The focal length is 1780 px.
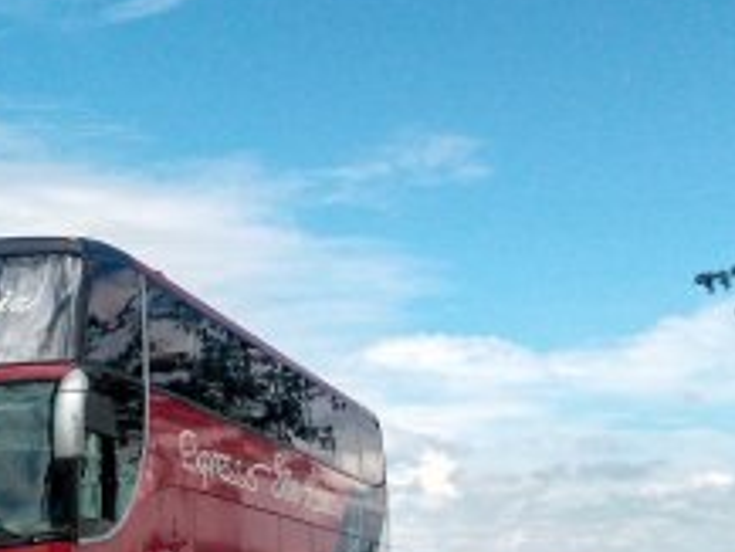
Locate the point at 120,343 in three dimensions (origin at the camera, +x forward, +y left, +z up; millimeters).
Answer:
(18486, 2584, -708)

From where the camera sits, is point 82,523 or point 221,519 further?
point 221,519

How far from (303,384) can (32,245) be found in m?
9.23

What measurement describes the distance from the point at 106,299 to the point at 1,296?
1.16m

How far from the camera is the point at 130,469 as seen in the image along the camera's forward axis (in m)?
18.5

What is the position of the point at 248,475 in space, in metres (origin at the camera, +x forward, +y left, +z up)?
(22.96, 1.53, -2.58)

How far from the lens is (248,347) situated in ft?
78.3

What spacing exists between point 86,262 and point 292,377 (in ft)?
28.1

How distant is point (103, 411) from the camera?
17.4m

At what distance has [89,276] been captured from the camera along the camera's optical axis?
706 inches

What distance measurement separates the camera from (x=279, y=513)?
2445 centimetres

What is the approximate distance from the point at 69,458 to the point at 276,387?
8.86 metres

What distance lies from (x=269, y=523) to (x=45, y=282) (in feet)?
23.7

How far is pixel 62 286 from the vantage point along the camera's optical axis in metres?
17.7

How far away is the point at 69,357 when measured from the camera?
56.5 ft

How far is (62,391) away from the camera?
16246 mm

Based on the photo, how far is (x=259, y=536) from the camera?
23.3 metres

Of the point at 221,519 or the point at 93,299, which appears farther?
the point at 221,519

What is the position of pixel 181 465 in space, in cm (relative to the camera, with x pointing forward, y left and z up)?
(2023, 213, -217)

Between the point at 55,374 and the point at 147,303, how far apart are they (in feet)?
8.58
